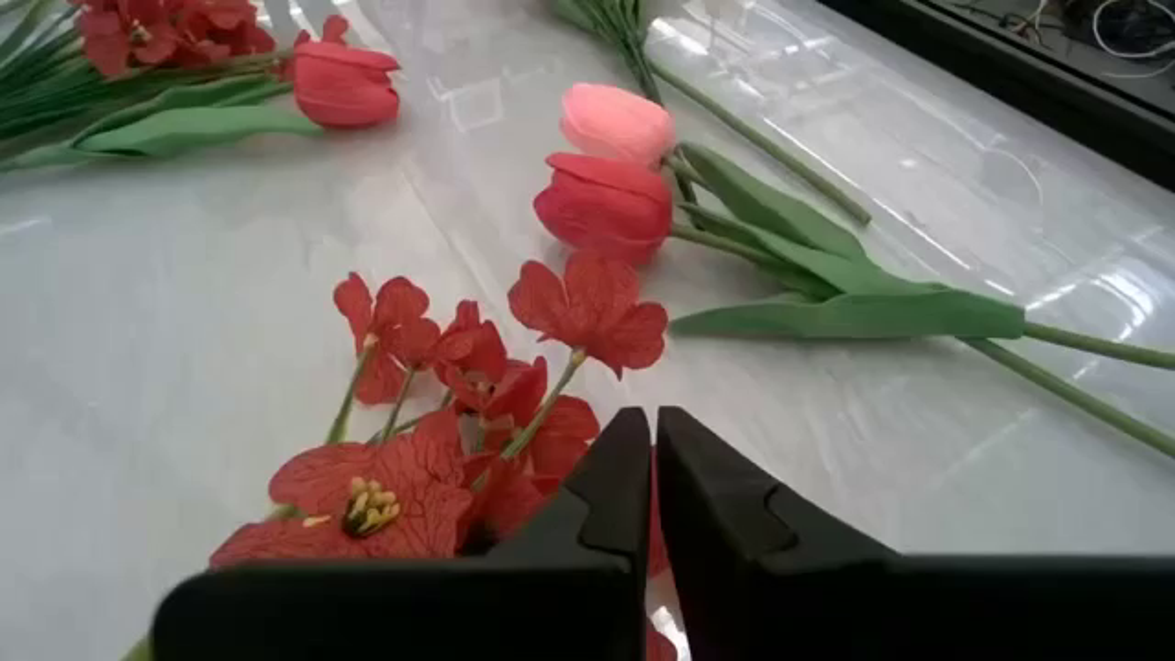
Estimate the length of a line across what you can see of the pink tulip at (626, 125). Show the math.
True span ≈ 4.6 cm
Opposite edges: (563, 113), (673, 135)
Apparent span = √((673 - 563)² + (135 - 113)²) = 112 px
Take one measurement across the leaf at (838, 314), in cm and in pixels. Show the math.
True span ≈ 10.1 cm
Opposite edges: (687, 316), (1023, 312)
Apparent span = √((1023 - 687)² + (316 - 312)²) = 336 px
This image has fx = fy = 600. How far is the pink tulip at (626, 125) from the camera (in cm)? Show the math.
Distance = focal length × true span / apparent span = 600 × 4.6 / 112 = 24.6 cm
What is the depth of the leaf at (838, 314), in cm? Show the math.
Distance = focal length × true span / apparent span = 600 × 10.1 / 336 = 18.0 cm
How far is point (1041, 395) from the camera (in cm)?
17.4
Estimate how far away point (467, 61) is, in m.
0.306
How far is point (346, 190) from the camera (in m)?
0.239
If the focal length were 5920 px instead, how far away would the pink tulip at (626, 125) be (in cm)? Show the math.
Distance = focal length × true span / apparent span = 5920 × 4.6 / 112 = 243.1 cm
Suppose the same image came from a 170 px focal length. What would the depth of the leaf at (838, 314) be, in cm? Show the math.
Distance = focal length × true span / apparent span = 170 × 10.1 / 336 = 5.1 cm
